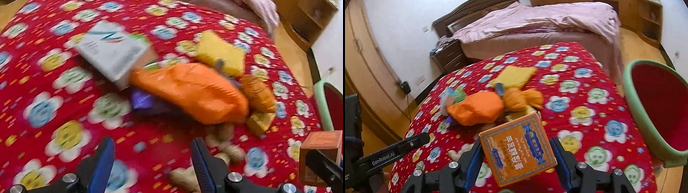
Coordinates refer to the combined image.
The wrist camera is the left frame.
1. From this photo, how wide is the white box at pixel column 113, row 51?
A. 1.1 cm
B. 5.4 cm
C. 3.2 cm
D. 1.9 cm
B. 5.4 cm
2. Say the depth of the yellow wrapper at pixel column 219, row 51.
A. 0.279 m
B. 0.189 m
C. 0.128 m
A. 0.279 m
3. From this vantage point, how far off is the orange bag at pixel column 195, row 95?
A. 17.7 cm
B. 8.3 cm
A. 17.7 cm
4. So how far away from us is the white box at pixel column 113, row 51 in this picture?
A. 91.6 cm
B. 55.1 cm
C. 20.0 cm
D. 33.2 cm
C. 20.0 cm
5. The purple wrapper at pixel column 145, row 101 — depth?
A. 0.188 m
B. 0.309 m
A. 0.188 m
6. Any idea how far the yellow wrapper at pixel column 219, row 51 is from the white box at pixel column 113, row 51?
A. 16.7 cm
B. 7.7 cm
A. 16.7 cm
